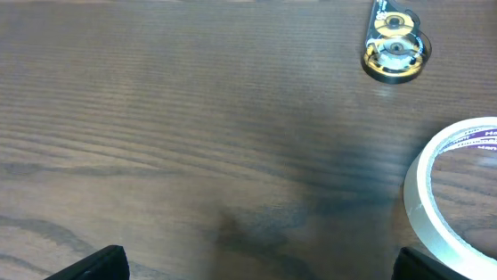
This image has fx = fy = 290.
(1) What lateral and vertical jog brings the TCP onto the line toward the black-and-yellow correction tape dispenser at pixel column 396, row 44? Use a full sentence.
Solution: Depth aside, aligning with the black-and-yellow correction tape dispenser at pixel column 396, row 44 needs a move of 10.3 cm right and 5.6 cm up.
(2) From the fingertips, how far forward (along the gripper axis) is the black-and-yellow correction tape dispenser at pixel column 396, row 44? Use a full sentence.
Solution: The remaining forward travel before the fingers are even with the black-and-yellow correction tape dispenser at pixel column 396, row 44 is 15.9 cm.
